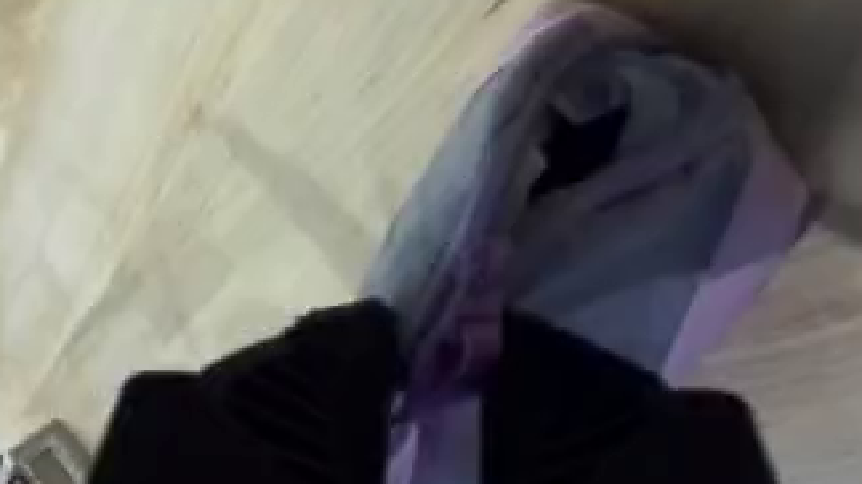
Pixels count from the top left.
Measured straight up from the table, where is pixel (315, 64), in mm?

0 mm

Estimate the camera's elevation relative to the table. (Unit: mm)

200 mm

